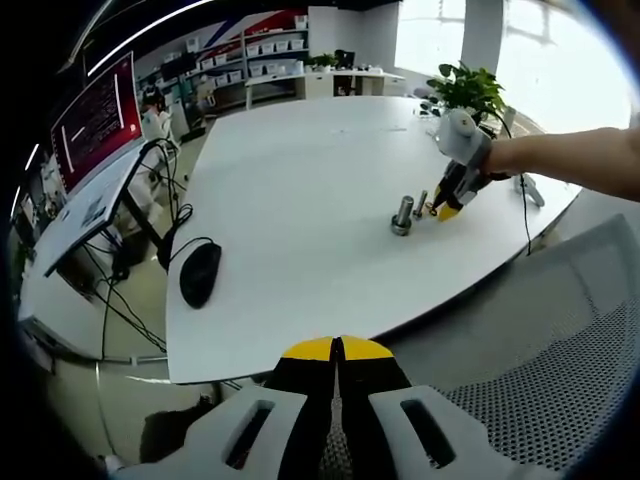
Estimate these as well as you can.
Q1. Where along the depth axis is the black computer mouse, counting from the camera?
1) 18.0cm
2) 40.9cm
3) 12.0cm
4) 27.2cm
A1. 4)

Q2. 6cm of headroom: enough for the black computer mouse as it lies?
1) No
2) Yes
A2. 2)

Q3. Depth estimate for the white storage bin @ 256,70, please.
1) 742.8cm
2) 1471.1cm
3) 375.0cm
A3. 3)

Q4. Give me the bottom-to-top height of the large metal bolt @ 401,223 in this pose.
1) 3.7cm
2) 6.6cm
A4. 2)

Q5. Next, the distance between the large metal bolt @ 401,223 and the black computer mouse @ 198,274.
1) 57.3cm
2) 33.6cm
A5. 2)

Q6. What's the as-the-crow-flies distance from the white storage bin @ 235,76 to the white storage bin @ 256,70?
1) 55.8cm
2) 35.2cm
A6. 1)

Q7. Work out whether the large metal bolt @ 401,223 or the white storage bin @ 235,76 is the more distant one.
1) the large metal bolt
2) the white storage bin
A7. 2)

